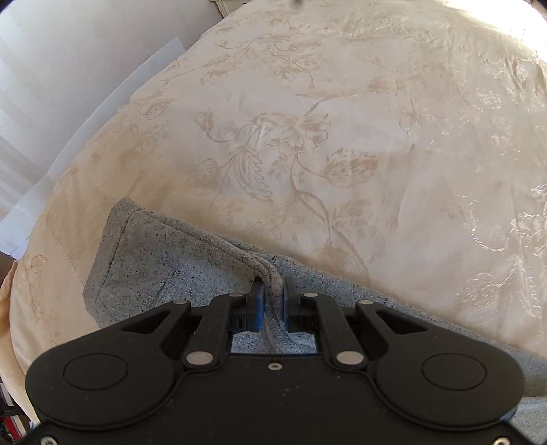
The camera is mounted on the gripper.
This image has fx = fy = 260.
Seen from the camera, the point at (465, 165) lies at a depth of 9 inches.
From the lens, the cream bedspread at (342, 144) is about 11 inches away.
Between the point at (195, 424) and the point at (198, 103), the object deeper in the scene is the point at (198, 103).
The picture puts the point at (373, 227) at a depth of 9 inches.
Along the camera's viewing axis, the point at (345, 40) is 15 inches out.
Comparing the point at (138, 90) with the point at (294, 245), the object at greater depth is the point at (138, 90).
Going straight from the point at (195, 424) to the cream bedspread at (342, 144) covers 11 inches.
